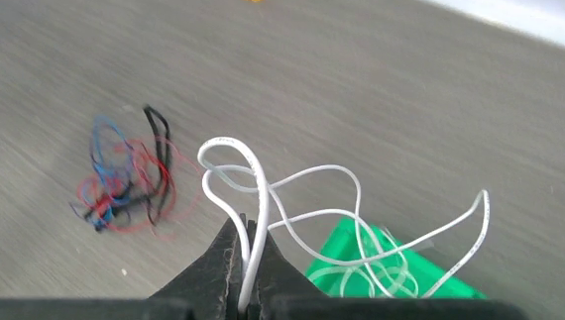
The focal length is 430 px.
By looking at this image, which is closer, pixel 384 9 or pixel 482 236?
pixel 482 236

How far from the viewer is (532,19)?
54.5cm

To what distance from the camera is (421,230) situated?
0.485 m

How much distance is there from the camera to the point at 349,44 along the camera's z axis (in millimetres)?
591

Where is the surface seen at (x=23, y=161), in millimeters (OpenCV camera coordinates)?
(-403, 3, 637)

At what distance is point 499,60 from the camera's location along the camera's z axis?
54.0 cm

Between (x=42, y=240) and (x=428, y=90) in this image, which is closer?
(x=428, y=90)

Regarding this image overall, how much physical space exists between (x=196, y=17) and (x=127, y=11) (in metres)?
0.131

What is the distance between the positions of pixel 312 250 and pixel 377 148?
14.7 centimetres

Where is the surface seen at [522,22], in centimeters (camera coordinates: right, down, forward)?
(29.3, -16.8, 55.0)

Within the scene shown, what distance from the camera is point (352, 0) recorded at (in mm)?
616

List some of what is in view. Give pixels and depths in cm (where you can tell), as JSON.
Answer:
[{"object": "matt wood-grain tabletop", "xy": [426, 70], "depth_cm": 55.4}, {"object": "smooth white cable", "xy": [263, 215]}]

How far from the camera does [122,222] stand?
0.565 meters

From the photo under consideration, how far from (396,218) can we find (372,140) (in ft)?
0.332

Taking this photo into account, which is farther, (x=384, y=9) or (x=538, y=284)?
(x=384, y=9)

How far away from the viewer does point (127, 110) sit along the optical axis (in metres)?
0.629

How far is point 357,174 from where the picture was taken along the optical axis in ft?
1.715

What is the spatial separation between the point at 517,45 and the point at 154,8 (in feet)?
1.721
